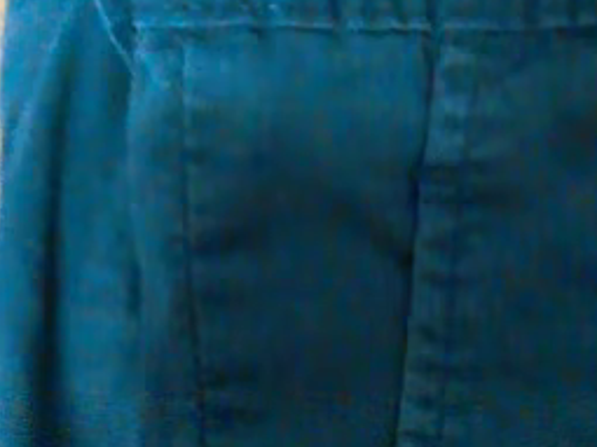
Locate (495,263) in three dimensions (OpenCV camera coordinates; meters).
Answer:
(0.027, 0.006, 0.105)

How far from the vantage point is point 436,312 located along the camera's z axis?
0.344 feet

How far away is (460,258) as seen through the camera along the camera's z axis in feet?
0.345

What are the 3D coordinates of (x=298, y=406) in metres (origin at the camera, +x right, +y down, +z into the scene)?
(0.000, 0.025, 0.105)

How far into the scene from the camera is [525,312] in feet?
0.343

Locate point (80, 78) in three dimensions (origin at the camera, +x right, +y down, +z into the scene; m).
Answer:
(-0.033, -0.022, 0.117)

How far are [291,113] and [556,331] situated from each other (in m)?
0.047

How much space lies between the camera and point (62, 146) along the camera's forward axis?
11.6 centimetres

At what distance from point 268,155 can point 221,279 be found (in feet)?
0.060

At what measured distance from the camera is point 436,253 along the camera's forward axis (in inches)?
4.14

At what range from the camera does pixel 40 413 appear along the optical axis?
0.111m

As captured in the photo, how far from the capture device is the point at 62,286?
11.3 centimetres

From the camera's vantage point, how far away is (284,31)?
107 millimetres

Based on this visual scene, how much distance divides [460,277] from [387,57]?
32mm

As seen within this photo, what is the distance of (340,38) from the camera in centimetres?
10.7
